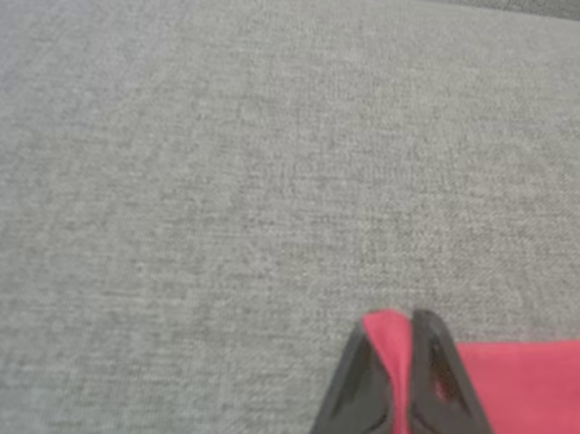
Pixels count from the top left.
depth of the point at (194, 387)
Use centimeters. About 9.6 centimeters from the camera.
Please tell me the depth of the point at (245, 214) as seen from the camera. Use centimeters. Roughly 12.3 centimeters from the viewpoint.
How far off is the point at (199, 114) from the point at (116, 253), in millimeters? Just about 46 millimeters.
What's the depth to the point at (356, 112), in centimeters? I'd estimate 15.0 centimeters.
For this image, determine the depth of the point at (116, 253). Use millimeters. It's 116 millimeters away.
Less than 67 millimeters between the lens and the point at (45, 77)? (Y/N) N
